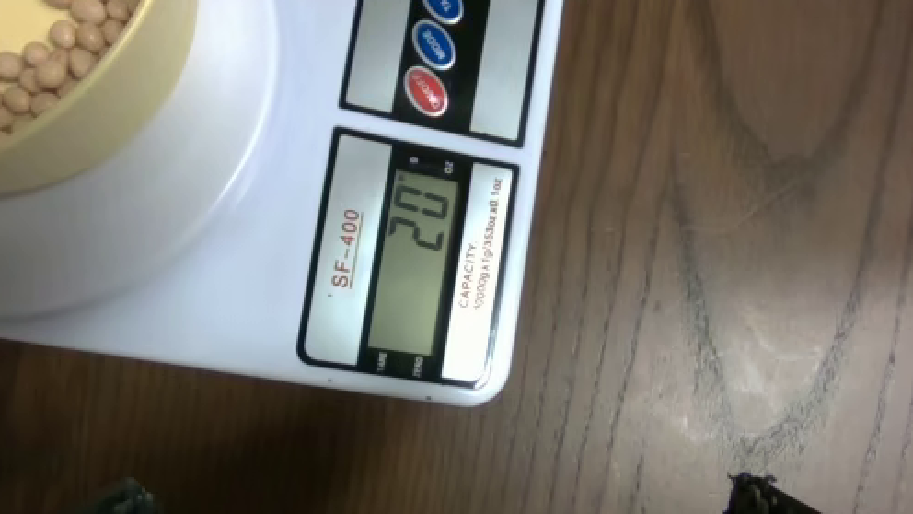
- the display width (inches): 0.7
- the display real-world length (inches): 2.0
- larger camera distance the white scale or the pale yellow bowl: white scale
